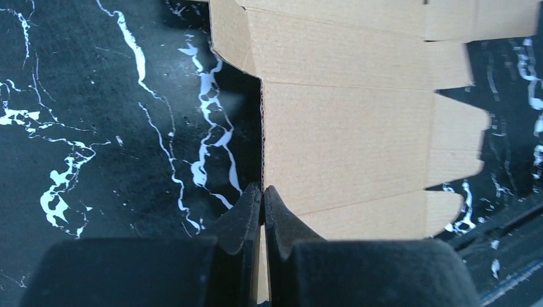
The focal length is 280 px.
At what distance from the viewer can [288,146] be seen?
203 millimetres

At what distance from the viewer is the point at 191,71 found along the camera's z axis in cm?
21.0

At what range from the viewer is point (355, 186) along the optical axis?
23.4cm

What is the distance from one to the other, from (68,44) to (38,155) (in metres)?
0.08

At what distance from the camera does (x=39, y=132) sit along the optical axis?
0.626 ft

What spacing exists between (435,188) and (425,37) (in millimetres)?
149

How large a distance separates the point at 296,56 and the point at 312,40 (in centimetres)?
2.0

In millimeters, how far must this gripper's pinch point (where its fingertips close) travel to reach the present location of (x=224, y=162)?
86

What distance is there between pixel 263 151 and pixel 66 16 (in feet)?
0.53

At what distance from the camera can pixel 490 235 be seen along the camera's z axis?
327 mm

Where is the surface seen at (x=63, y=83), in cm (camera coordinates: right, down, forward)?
(-14.1, -5.1, 19.0)

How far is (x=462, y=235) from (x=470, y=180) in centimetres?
6.6

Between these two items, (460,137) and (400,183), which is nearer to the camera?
(400,183)

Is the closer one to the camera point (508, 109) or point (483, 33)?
point (483, 33)

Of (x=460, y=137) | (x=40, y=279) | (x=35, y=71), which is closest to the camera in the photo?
(x=40, y=279)

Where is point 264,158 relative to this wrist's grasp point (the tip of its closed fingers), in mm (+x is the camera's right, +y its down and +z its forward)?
(1, -16, 45)

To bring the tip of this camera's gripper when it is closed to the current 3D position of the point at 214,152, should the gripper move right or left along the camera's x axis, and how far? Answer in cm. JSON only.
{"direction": "left", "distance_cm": 3.9}

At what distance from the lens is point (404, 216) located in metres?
0.27

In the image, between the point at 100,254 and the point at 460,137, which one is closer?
the point at 100,254

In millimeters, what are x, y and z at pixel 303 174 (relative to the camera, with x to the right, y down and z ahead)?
(28, 14, 209)

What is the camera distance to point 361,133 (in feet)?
0.76

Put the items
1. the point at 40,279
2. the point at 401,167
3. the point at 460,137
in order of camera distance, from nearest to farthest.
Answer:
1. the point at 40,279
2. the point at 401,167
3. the point at 460,137

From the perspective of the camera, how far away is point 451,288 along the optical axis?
3.0cm

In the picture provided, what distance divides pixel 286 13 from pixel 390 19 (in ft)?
0.33

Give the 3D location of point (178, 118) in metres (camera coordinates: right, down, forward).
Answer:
(-0.068, -0.029, 0.213)

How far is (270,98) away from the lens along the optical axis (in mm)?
198

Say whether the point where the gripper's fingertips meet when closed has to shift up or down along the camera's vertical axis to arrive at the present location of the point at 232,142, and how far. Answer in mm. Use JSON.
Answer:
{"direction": "up", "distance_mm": 28}
